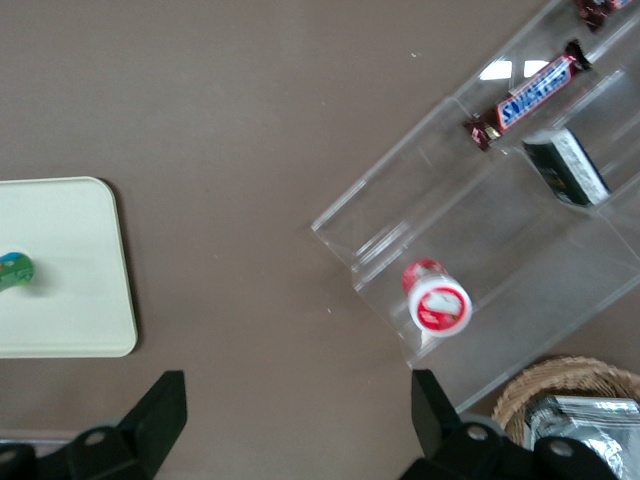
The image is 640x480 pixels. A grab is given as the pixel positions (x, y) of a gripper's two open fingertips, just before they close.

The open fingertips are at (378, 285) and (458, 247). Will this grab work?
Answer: No

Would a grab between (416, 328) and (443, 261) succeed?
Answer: Yes

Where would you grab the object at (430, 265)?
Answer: [[401, 316], [470, 280]]

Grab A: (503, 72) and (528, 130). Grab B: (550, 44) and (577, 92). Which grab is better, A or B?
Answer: A

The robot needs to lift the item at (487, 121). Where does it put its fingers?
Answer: [[506, 81], [531, 116]]

